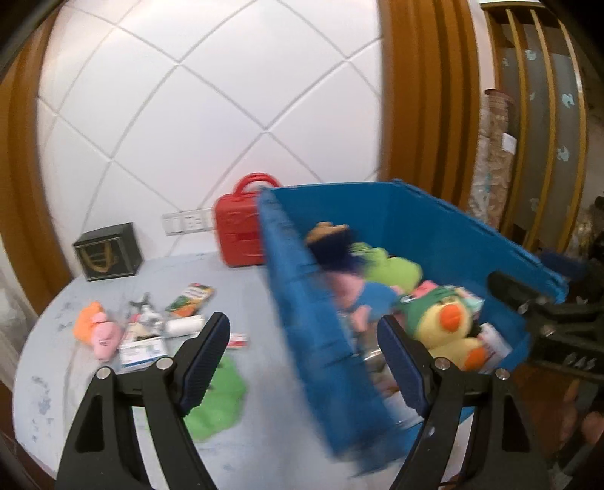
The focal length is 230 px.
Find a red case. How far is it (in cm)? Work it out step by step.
Pixel: (240, 230)
Endpoints: (231, 267), (252, 173)
Size in pixels = √((252 - 231)² + (267 - 173)²) = 96 px
Physical size ≈ 30.8 cm
Distance = focal length · physical size / size in pixels = 230 · 30.8 / 96 = 73.8 cm
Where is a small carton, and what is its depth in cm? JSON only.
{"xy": [191, 298], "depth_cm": 59.3}
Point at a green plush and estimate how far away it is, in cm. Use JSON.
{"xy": [393, 268], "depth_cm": 49.3}
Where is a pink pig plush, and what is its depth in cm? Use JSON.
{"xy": [347, 287], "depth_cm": 41.7}
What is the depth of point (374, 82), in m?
0.652
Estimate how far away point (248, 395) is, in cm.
38.1
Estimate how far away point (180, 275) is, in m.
0.717
